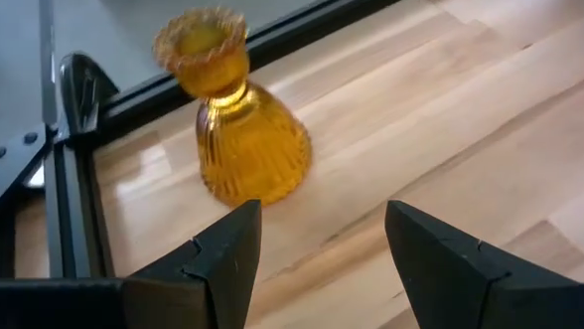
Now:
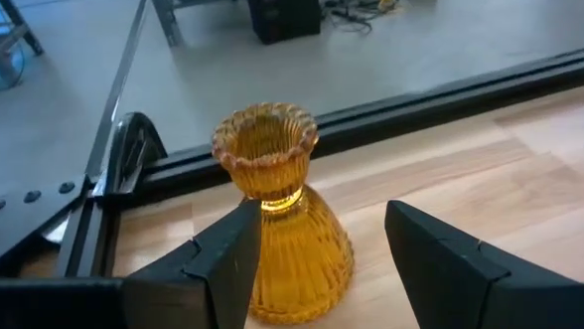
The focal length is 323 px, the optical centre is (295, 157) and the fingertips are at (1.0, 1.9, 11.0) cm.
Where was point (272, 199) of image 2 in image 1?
[224, 97]
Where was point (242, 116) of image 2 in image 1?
[176, 25]
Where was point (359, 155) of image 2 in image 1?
[303, 55]
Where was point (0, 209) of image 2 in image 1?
out of view
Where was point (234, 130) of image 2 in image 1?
[171, 40]
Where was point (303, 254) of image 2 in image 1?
[266, 149]
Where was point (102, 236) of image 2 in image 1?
[81, 174]
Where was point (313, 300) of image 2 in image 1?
[280, 183]
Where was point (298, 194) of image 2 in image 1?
[247, 89]
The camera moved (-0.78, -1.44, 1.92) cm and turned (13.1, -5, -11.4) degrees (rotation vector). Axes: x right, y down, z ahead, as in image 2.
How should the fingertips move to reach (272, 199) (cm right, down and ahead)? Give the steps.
Same point in image 1: (224, 97)
Lens distortion: small
Corrected for the turn = (224, 97) rotated by (-13.1, 5, 11.4) degrees = (260, 162)
Shift in y = 162 - 199 = -37 px
Pixels from centre = 162 - 157 = 5 px
Depth = (focal length * move down - pixels from centre * move ahead) / shift = (323 * (-1.44) - 5 * 1.92) / (-37) = (-465.12 - 9.6) / (-37) = -474.72 / (-37) = 12.8 cm
Right of the camera = (x - centre x) * depth / focal length = (272 - 295) * 12.8 / 323 = -0.9 cm
Down from the camera = (y - centre y) * depth / focal length = (199 - 157) * 12.8 / 323 = 1.7 cm
Offset = (right, down, depth) - fingertips = (-0.9, 1.7, 12.8) - (1.0, 1.9, 11.0) = (-1.9, -0.2, 1.8) cm
Between the fingers? no
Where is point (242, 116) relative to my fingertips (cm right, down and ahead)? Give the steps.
Same point in image 1: (176, 25)
Lens distortion: small, but the shift is too small to rely on once the turn is undone
Estimated depth ≈ 12.4 cm
Right of the camera = (x - centre x) * depth / focal length = (242 - 295) * 12.4 / 323 = -2.0 cm
Down from the camera = (y - centre y) * depth / focal length = (116 - 157) * 12.4 / 323 = -1.6 cm
Offset = (right, down, depth) - fingertips = (-2.0, -1.6, 12.4) - (1.0, 1.9, 11.0) = (-3.0, -3.5, 1.4) cm
Between the fingers? no
